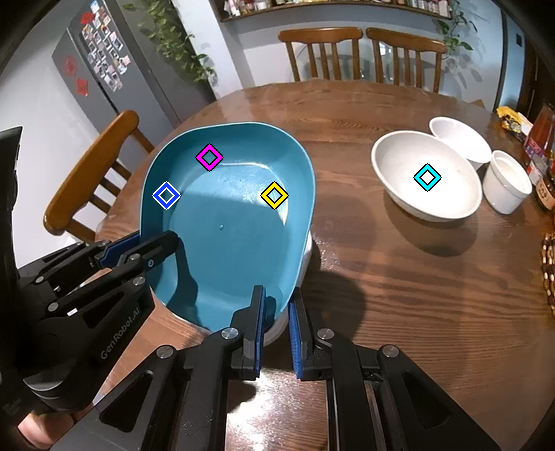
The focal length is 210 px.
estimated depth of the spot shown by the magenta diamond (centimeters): 14
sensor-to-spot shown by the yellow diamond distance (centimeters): 13
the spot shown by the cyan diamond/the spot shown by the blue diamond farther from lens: spot shown by the cyan diamond
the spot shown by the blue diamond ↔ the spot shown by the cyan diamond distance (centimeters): 29
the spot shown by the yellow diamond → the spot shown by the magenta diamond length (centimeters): 6
